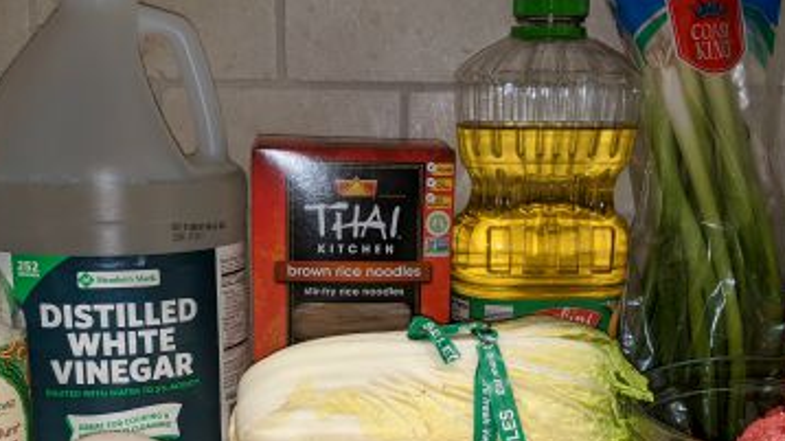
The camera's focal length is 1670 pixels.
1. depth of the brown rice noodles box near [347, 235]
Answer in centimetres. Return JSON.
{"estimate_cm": 93.3}
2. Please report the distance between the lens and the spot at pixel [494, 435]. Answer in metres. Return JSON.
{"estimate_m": 0.871}
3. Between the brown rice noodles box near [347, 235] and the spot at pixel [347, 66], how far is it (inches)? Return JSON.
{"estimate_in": 6.0}
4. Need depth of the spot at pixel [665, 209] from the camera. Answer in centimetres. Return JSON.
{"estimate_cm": 98.4}
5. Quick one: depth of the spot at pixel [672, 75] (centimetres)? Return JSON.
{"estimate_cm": 96.4}
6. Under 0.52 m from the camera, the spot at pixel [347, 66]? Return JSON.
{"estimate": false}
